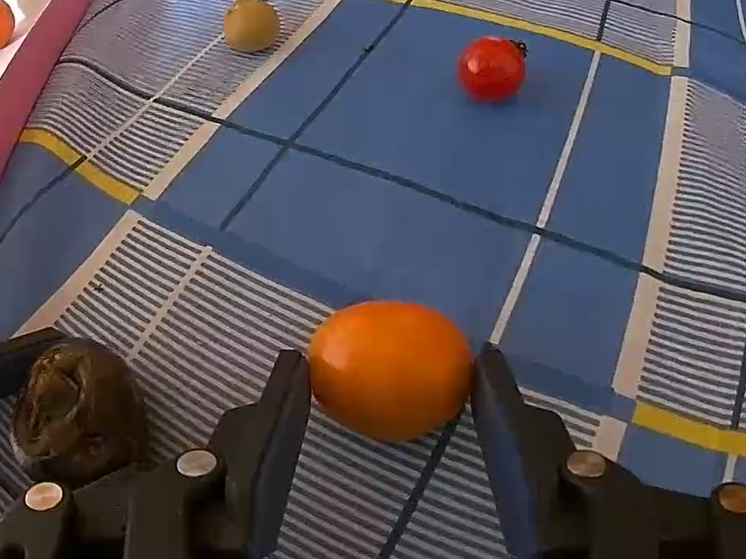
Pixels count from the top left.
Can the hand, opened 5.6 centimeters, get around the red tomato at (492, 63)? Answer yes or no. Yes.
